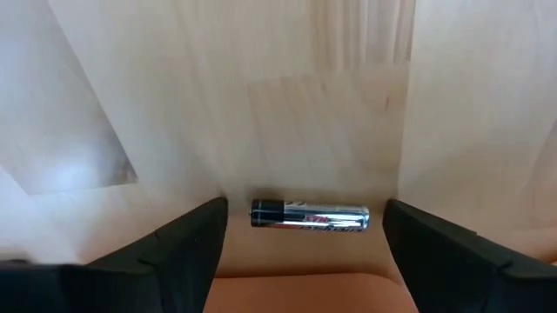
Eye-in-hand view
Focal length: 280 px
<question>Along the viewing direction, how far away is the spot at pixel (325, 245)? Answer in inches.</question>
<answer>4.5 inches</answer>
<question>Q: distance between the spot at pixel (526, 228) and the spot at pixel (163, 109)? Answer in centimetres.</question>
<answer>13.6 centimetres</answer>
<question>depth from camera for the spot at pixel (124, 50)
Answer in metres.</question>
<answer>0.075 metres</answer>
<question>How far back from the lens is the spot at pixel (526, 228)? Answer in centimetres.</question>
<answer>10.5 centimetres</answer>
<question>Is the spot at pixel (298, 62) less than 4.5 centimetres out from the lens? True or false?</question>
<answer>false</answer>
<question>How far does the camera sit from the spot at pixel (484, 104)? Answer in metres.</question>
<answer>0.080 metres</answer>
